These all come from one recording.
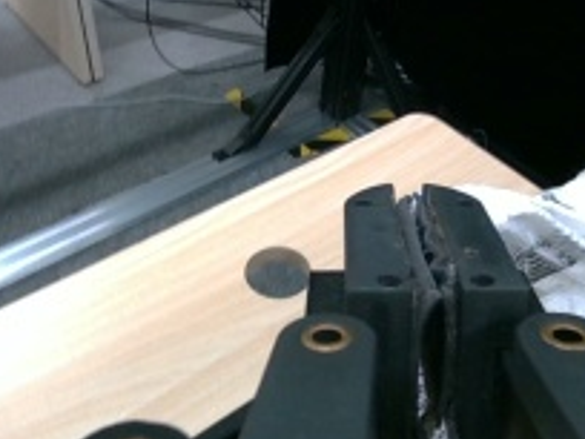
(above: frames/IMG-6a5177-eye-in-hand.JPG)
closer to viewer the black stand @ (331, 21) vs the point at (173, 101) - The black stand @ (331, 21).
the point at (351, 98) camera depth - 1.58 m.
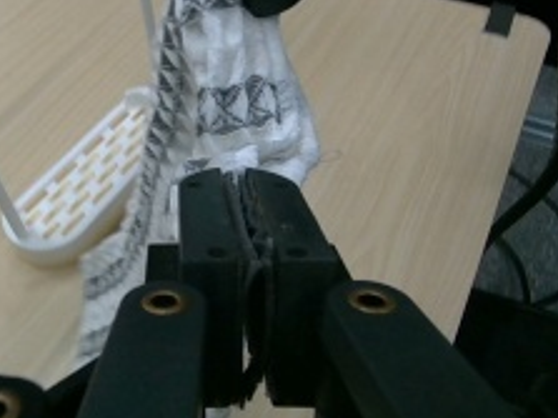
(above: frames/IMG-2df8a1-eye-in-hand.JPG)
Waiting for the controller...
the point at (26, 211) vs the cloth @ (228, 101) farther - The point at (26, 211).
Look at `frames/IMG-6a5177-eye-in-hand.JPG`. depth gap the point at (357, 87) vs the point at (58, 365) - 1.14 m.
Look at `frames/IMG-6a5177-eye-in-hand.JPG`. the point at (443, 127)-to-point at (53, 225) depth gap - 0.73 m.
